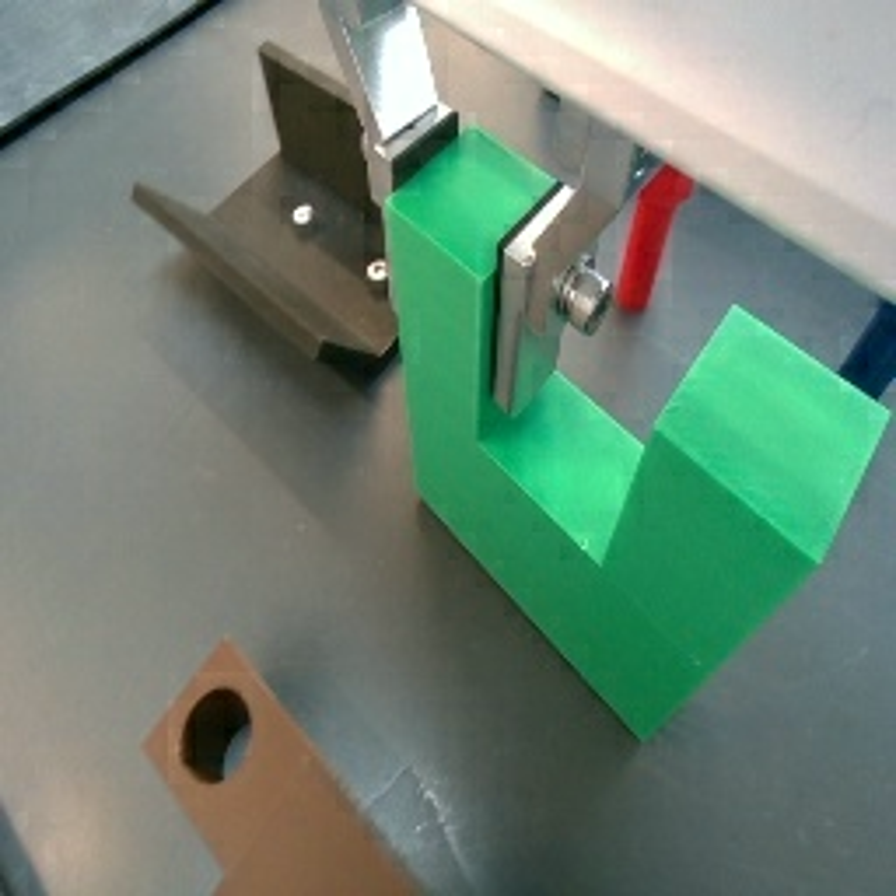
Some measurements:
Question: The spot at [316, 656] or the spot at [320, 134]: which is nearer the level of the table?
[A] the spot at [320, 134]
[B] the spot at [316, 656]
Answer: B

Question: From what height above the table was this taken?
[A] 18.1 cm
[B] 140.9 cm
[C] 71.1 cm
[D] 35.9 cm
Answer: A

